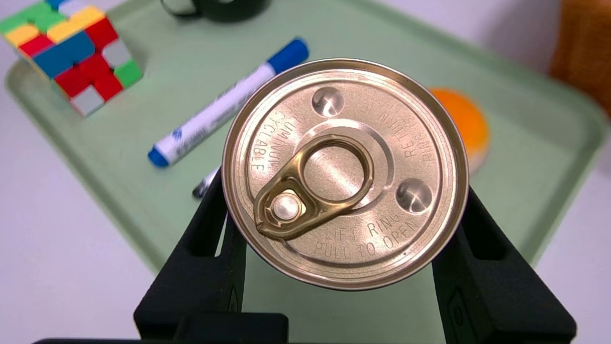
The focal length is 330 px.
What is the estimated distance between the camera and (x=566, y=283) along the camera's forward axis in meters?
0.17

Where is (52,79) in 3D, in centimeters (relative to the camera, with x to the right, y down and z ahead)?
(-16.4, -6.0, 20.9)

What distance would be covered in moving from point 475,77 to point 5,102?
1.198 ft

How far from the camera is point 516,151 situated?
219mm

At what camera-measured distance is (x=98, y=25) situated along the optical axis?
0.21 metres

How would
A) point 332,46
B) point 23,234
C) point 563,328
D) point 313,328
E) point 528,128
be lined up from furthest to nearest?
point 332,46
point 528,128
point 23,234
point 313,328
point 563,328

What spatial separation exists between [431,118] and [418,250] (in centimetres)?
4.0

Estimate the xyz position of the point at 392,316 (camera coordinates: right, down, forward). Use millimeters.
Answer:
(44, 73, 165)

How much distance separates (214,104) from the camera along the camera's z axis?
0.756 feet

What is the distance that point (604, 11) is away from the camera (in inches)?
6.42

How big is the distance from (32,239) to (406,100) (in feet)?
0.72

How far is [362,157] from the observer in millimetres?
95

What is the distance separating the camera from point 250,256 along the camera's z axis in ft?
0.60

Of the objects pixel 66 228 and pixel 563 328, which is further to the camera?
pixel 66 228

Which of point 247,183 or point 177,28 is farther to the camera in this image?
point 177,28

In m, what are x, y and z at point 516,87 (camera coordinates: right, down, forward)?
(0.160, -0.064, 0.246)

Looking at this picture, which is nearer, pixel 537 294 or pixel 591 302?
pixel 537 294

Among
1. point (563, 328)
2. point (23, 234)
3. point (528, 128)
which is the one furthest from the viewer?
point (528, 128)

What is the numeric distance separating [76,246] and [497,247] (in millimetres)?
212

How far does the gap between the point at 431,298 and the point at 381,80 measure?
123mm

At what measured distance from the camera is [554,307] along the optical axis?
0.249 ft

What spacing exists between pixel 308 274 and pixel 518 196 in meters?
0.17

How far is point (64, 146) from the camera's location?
225mm
